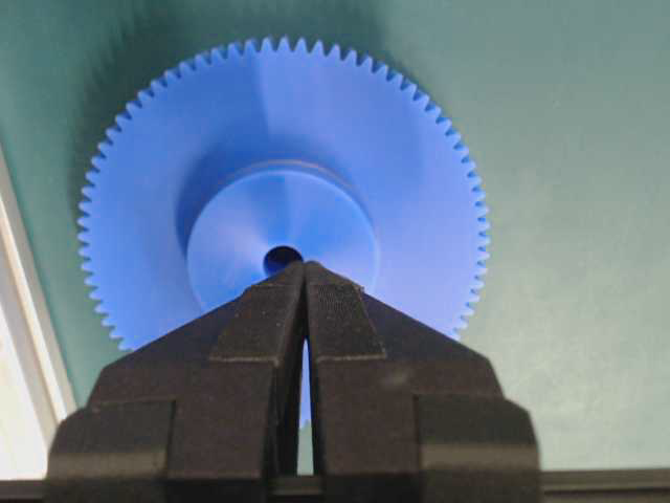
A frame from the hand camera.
Is distance camera to the spot at <484, 108> smaller than 10 centimeters?
[1] No
[2] Yes
1
The small gear located at <284, 200> is how far from the camera?
[1] 19 centimeters
[2] 7 centimeters
[3] 12 centimeters
1
Is the camera more than 40 centimeters away from the spot at <554, 210>?
[1] Yes
[2] No
2
how far apart the spot at <79, 331> and the spot at <310, 243>
[1] 9 centimeters
[2] 5 centimeters
1
I'd like to know the distance between the small gear located at <284, 200> and the spot at <512, 214>.
[1] 8 centimeters
[2] 5 centimeters
[3] 18 centimeters
[4] 12 centimeters
1
In this picture, how far from the camera is the spot at <552, 201>?
[1] 37 centimeters
[2] 7 centimeters
[3] 22 centimeters
[4] 13 centimeters
3
how far past the spot at <310, 243> is the spot at <79, 331>, depth-wise
[1] 3 centimeters
[2] 6 centimeters
1
